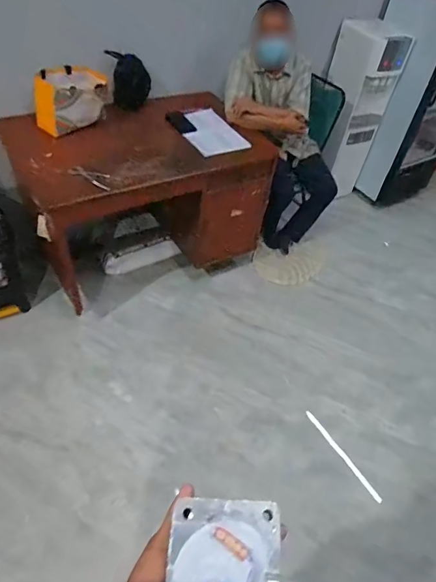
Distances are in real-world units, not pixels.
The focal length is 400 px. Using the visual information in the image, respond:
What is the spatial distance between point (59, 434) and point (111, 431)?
19.7 cm

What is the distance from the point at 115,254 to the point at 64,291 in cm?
33.1

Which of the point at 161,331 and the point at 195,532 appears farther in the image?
the point at 161,331

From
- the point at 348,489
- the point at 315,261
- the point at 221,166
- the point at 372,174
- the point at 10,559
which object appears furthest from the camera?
the point at 372,174

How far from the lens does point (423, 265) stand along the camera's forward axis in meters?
2.361

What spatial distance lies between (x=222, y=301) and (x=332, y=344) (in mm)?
613

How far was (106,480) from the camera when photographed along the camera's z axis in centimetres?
152.2

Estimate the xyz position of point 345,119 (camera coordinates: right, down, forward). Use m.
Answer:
(0.715, -0.947, 2.294)

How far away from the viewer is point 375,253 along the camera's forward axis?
8.064 feet

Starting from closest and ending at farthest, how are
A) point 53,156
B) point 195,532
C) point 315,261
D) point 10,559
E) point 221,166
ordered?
point 195,532
point 10,559
point 53,156
point 221,166
point 315,261

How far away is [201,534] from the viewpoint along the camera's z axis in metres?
0.384

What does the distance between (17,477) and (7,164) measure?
132.7 cm

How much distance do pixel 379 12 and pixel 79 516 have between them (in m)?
2.854

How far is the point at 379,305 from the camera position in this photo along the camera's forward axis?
220.7cm

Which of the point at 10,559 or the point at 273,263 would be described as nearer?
the point at 10,559

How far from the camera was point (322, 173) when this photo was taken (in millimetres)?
2290

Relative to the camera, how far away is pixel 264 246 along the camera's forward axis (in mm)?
2357

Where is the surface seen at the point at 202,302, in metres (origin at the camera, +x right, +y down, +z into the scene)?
(-0.078, 0.066, 2.122)

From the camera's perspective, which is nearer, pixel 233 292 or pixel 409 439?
pixel 409 439

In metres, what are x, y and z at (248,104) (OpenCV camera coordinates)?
(0.138, -0.808, 1.833)

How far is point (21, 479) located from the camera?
1.481 meters

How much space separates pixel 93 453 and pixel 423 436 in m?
1.380

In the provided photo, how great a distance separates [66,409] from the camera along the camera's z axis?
163.9 centimetres
